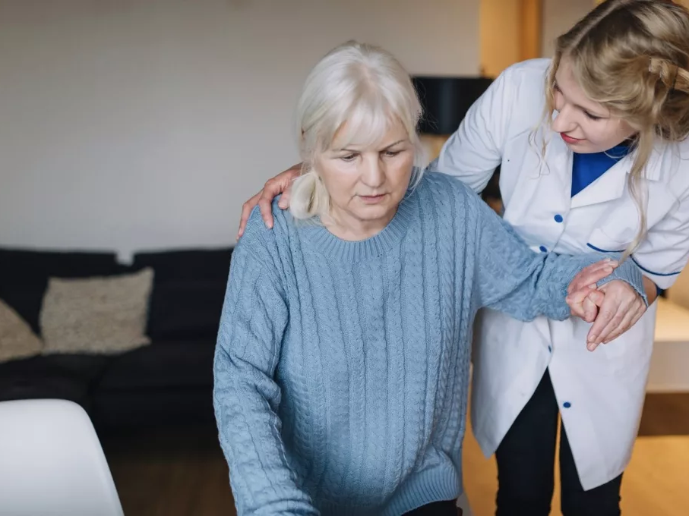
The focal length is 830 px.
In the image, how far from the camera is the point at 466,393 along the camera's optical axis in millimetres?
1629

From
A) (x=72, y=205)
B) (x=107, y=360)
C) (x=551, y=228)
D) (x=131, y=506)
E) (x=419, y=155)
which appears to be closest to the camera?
(x=419, y=155)

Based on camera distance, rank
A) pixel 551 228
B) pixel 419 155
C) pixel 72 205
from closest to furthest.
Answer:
pixel 419 155, pixel 551 228, pixel 72 205

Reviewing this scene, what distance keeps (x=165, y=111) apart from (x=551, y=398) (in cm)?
301

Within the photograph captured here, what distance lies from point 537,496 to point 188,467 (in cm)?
190

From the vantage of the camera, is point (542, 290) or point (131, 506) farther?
point (131, 506)

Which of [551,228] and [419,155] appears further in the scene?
[551,228]

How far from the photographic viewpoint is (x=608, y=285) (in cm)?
152

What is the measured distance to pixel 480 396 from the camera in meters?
1.96

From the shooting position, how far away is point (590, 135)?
1495 mm

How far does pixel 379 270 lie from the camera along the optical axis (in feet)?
4.79

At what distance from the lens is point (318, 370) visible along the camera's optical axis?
1411mm

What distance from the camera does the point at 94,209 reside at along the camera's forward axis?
434 cm

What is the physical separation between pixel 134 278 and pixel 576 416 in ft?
8.75

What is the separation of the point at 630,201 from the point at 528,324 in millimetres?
339

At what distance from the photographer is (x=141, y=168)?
433cm

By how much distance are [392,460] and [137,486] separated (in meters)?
2.06

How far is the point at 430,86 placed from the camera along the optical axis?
4.25 metres

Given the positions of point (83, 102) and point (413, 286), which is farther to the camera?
point (83, 102)

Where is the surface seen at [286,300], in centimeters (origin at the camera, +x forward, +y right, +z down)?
(141, -10, 7)

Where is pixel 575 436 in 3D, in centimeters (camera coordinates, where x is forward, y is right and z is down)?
(183, 51, 39)

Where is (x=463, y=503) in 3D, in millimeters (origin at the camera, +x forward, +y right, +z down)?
(2113, 303, 624)

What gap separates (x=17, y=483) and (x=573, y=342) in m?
1.18
